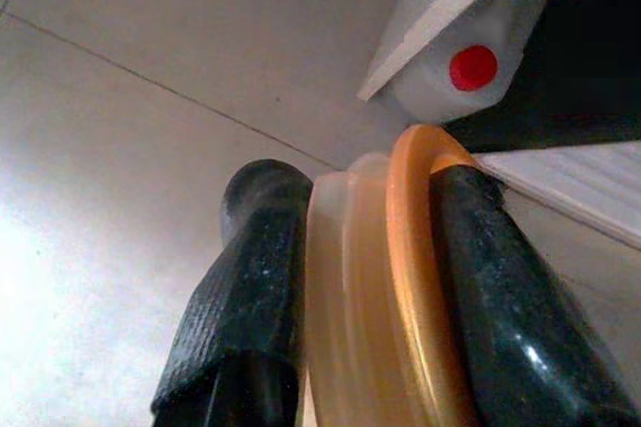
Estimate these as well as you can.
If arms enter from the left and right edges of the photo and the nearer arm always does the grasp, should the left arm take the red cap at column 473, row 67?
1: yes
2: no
2
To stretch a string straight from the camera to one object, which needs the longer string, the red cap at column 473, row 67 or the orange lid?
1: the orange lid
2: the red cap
2
